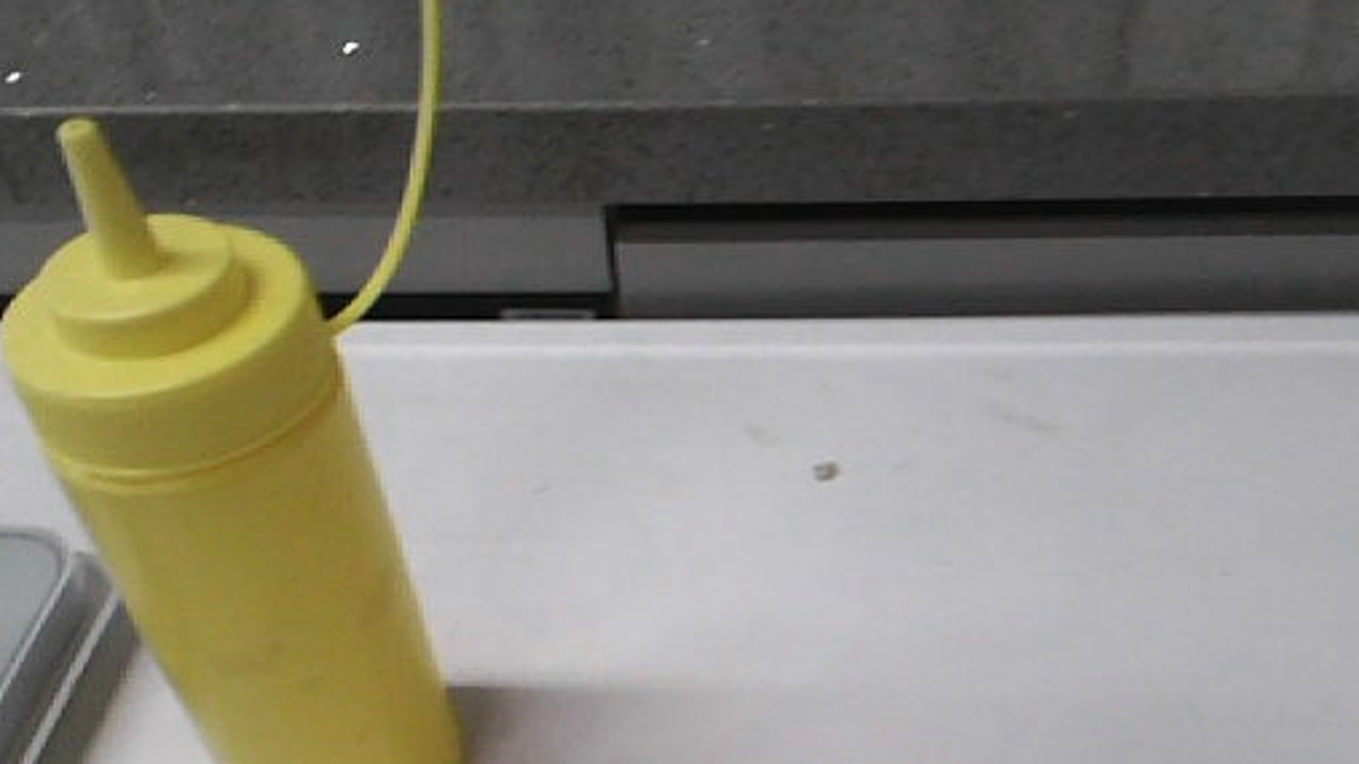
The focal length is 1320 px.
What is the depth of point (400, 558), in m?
0.318
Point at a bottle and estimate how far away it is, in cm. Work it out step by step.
Pixel: (167, 341)
Endpoints: (96, 546), (358, 423)
Size in pixels = √((358 - 96)² + (546 - 423)²) = 289 px
True size ≈ 5.9 cm
Distance = focal length × true size / size in pixels = 1320 × 5.9 / 289 = 26.9 cm
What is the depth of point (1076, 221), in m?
0.517
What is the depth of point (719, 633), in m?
0.413
